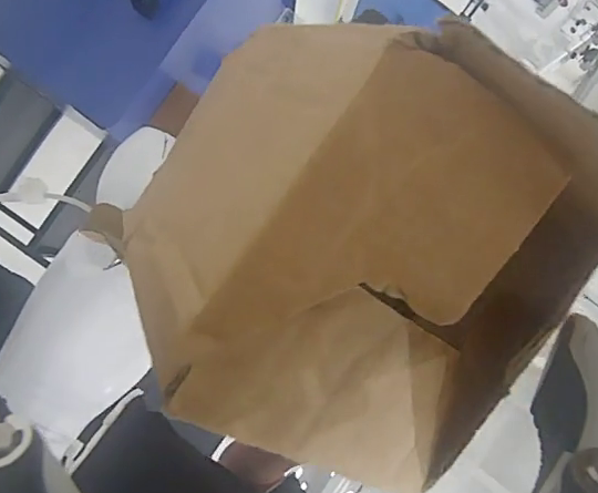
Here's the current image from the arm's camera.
- The carton located at (340, 232): less than 13 centimeters from camera? Return a boolean.
- True
- Is it the case that the surface at (578, 132) is closer to the camera than the surface at (526, 308)? Return a boolean.
- True
- Does the gap between the lens and the surface at (171, 369) exceed 6 centimeters? Return a boolean.
- True
- In this image, which is closer: the surface at (354, 203) or the surface at (330, 449)?
- The surface at (354, 203).
